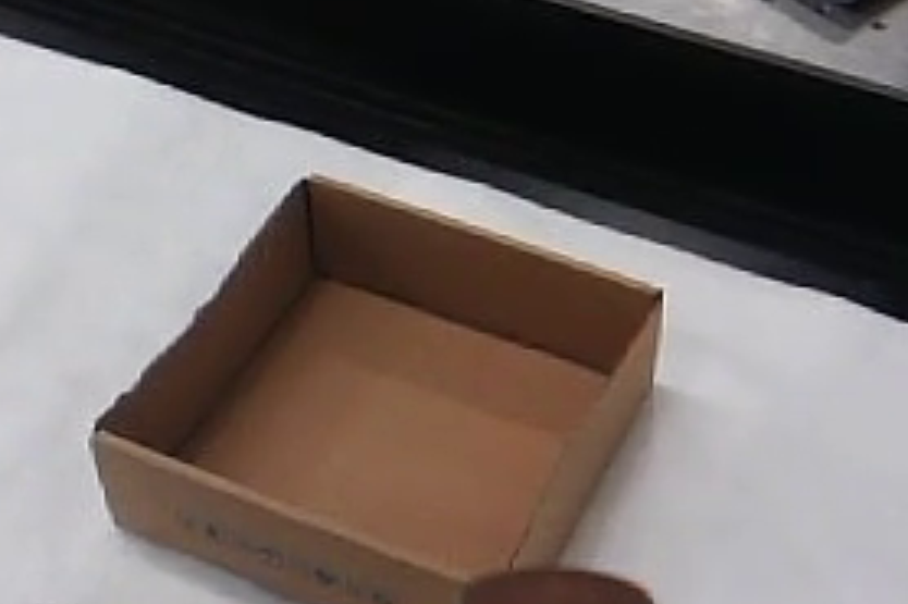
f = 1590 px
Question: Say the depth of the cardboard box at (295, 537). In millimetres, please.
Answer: 531 mm

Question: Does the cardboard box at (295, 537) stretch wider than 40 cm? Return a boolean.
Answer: False

